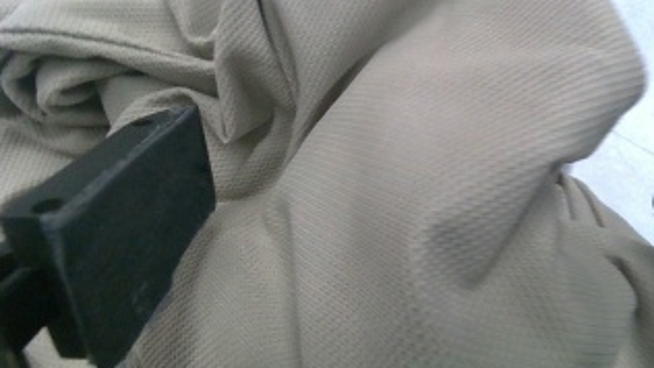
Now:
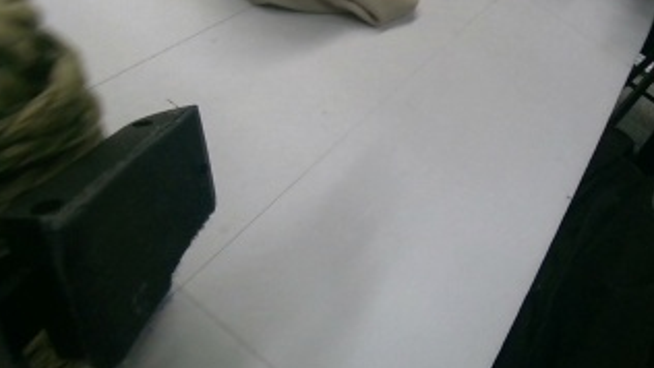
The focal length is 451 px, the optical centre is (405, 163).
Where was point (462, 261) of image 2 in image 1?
out of view
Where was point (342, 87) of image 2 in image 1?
out of view
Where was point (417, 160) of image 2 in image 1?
out of view
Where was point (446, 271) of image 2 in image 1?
out of view
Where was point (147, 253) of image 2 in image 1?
on the gripper
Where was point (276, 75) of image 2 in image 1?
out of view
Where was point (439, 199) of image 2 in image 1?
out of view
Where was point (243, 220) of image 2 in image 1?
out of view
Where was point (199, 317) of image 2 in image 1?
out of view
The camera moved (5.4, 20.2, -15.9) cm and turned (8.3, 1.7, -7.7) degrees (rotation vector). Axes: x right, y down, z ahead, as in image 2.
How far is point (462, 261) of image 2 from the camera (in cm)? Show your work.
Match in image 1: out of view, so can't triangulate
Depth by eye ≈ 19.5 cm
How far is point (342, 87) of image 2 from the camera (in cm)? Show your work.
Match in image 1: out of view, so can't triangulate
Depth by eye ≈ 23.2 cm
